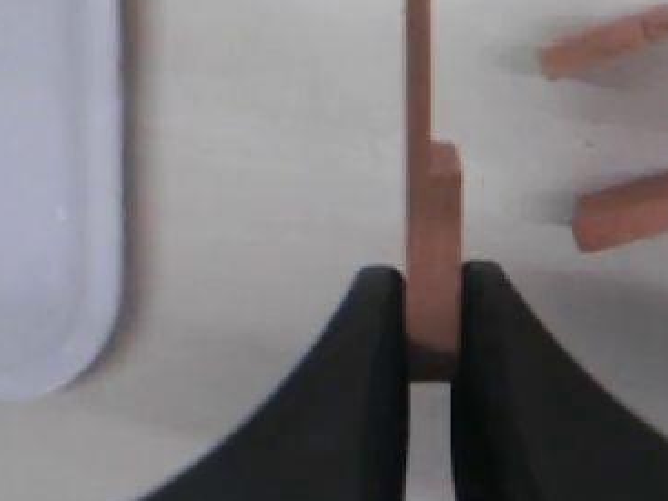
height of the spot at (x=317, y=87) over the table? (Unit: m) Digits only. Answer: 0.000
